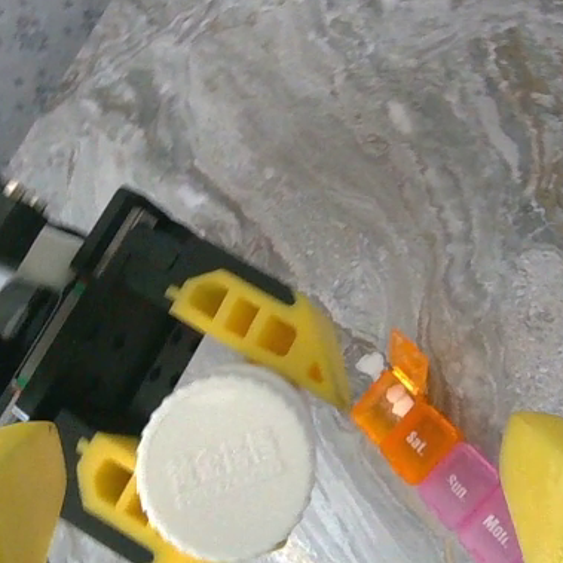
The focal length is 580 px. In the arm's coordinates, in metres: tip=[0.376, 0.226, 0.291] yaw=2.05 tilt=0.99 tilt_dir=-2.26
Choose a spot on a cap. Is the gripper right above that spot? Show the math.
Cap: at (225, 467)
Spot straight below the gripper: (543, 473)
Offset right in the image ≈ -0.031 m
Offset up in the image ≈ -0.002 m
Image right, in the arm's axes = (cos(yaw), sin(yaw)) = (cos(2.05), sin(2.05)) = (-0.461, 0.887)
Image up, in the arm's axes = (-sin(yaw), cos(yaw)) = (-0.887, -0.461)
Move = offset right * image right + offset up * image up = -0.031 * (-0.461, 0.887) + (-0.002) * (-0.887, -0.461) = (0.016, -0.027) m
Target = tip + move = (0.376, 0.226) + (0.016, -0.027) = (0.392, 0.199) m
Length of the move = sqrt(0.016^2 + (-0.027)^2) = 0.031 m
Lined up (within 0.02 m)? 0.031 >= 0.02, so no
